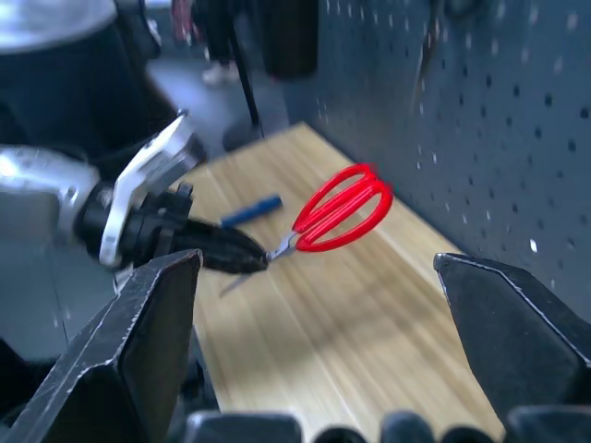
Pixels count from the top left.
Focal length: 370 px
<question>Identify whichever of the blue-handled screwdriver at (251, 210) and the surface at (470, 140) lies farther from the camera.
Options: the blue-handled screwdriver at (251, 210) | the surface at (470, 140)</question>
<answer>the blue-handled screwdriver at (251, 210)</answer>
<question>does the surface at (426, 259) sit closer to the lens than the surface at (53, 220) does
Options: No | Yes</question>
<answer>No</answer>
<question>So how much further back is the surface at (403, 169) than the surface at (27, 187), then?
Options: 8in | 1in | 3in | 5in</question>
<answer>8in</answer>
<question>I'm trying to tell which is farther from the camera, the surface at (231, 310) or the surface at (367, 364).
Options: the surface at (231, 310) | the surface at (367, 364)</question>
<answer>the surface at (231, 310)</answer>
